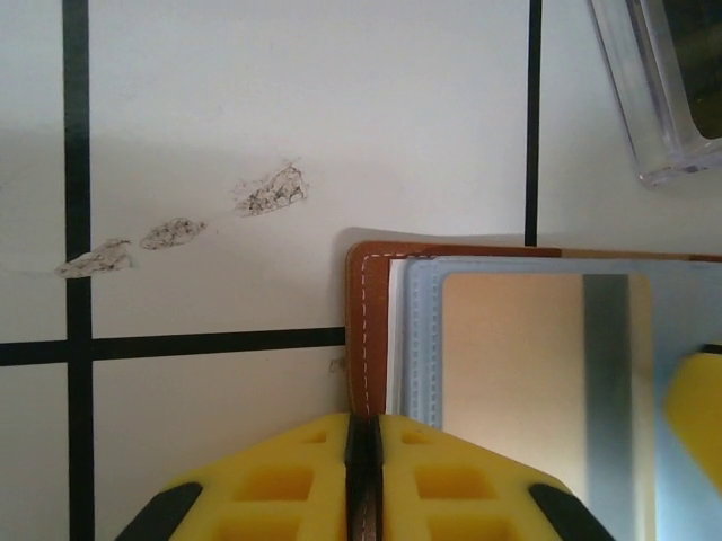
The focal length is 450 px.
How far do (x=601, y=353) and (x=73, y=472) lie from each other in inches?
4.52

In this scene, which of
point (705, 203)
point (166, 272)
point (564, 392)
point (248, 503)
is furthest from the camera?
point (705, 203)

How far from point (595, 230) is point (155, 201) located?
0.109 m

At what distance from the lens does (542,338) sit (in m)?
0.101

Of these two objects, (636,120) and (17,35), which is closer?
(17,35)

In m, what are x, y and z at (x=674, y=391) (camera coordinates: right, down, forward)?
(0.082, 0.031, 0.115)

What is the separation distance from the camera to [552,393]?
4.06 inches

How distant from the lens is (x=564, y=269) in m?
0.103

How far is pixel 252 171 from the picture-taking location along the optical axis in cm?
8.8

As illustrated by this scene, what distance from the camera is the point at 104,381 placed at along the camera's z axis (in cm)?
8.0

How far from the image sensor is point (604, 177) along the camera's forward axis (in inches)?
4.78

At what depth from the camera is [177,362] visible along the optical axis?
0.278 ft

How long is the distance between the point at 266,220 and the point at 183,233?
0.053 feet

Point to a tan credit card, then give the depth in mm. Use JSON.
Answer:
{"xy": [508, 372], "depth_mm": 99}

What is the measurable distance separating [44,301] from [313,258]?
4.9 cm

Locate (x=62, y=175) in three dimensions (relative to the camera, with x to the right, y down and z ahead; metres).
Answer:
(-0.052, -0.017, 0.077)

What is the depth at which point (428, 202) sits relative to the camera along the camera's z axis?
102 mm

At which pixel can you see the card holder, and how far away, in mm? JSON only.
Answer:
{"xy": [361, 327], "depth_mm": 94}

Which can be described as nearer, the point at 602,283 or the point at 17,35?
the point at 17,35
